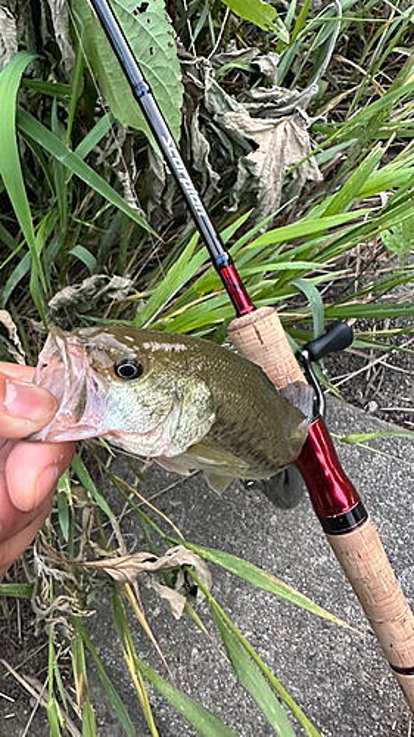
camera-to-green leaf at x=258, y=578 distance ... 52.8 cm.
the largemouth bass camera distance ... 42.1 cm.
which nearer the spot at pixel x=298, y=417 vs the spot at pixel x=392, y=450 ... The spot at pixel x=298, y=417.
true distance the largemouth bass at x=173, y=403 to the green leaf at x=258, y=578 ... 17.2 cm.
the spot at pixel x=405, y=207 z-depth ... 51.5 cm.
